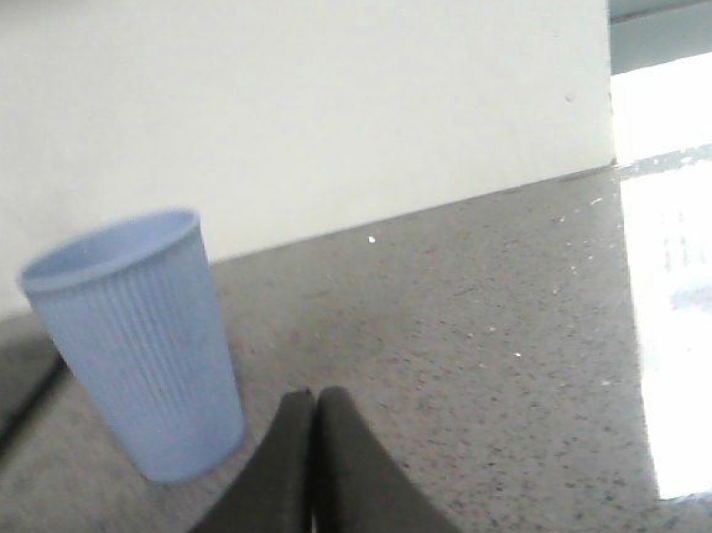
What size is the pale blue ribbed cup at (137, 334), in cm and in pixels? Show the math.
Real span ≈ 13.0 cm
Opposite edges: (102, 229), (185, 478)
Apparent span = √((185 - 102)² + (478 - 229)²) = 262 px
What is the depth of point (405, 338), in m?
0.341
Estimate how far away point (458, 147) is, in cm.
55.0
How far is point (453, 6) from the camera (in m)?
0.506
